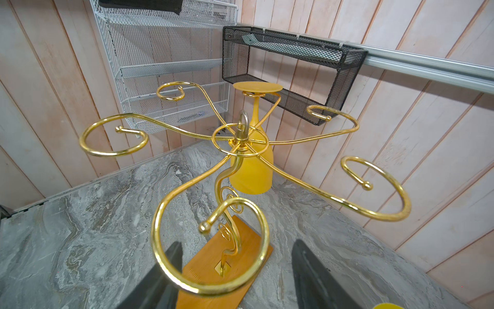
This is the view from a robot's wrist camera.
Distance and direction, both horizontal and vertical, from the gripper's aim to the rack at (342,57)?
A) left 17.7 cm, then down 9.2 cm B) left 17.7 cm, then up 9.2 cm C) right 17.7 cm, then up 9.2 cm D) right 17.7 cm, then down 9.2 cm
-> C
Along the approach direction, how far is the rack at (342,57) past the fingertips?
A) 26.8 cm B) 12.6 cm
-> A
